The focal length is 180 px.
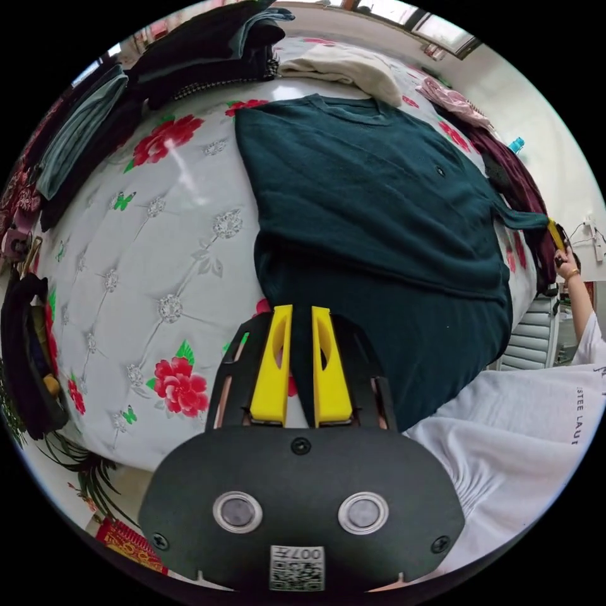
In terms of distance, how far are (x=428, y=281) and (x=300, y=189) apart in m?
0.186

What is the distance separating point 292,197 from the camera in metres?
0.161

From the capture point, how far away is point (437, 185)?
193 mm

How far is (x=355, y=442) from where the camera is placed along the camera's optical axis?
4.6 centimetres

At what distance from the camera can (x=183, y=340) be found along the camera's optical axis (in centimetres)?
16.2

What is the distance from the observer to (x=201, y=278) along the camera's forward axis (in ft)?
0.542

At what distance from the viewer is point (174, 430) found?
6.03 inches

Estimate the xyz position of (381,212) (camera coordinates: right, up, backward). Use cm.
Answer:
(9.0, 11.0, -17.8)

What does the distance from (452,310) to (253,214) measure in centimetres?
28.3

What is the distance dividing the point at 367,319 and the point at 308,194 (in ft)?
0.479

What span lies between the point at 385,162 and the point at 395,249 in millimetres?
136

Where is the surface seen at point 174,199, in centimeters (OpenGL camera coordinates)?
(-16.0, 13.3, -15.9)

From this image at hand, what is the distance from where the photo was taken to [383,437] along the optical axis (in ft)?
0.153

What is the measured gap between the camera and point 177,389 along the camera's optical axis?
159mm

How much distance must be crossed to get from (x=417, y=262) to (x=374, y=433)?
0.201m

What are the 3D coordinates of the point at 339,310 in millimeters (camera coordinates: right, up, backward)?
(36, -4, -177)

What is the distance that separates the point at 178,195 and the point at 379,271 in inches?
10.11

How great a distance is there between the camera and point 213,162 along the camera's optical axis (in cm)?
16.4
